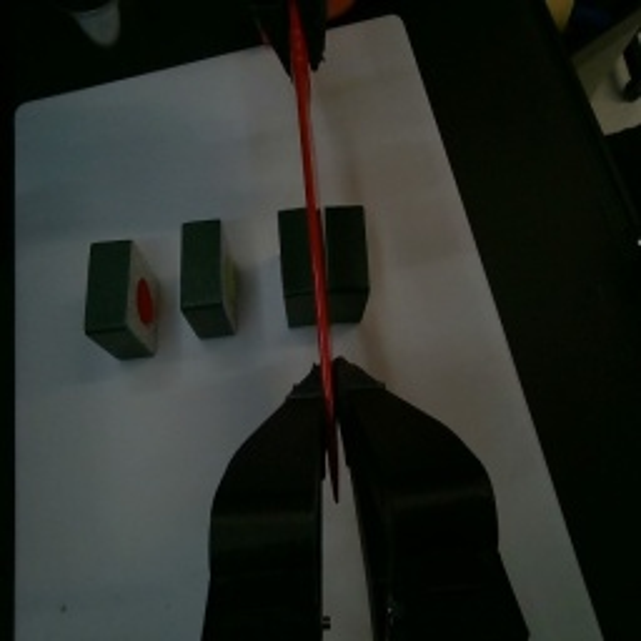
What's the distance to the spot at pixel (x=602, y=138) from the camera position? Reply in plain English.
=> It's roughly 20.7 centimeters from the lens.
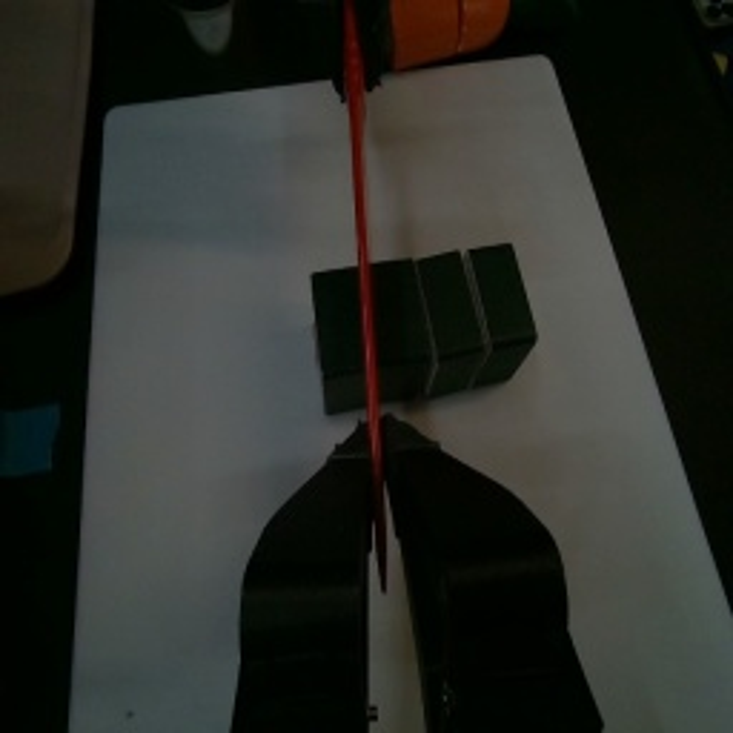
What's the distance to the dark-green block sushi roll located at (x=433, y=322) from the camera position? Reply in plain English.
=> It's roughly 15.7 centimeters from the lens.
